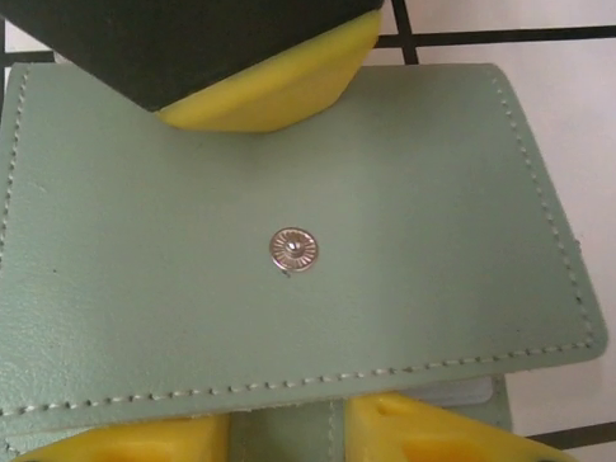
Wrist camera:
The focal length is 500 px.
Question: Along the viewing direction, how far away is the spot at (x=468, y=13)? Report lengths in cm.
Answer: About 13.6 cm from the camera.

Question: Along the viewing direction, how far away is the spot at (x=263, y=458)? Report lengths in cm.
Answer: About 8.9 cm from the camera.

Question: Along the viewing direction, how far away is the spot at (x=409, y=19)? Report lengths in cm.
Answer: About 13.3 cm from the camera.

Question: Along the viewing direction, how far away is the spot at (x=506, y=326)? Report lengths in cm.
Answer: About 8.7 cm from the camera.

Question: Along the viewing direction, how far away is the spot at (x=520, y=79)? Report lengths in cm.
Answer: About 13.4 cm from the camera.

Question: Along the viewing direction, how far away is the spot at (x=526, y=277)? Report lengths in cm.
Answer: About 9.1 cm from the camera.

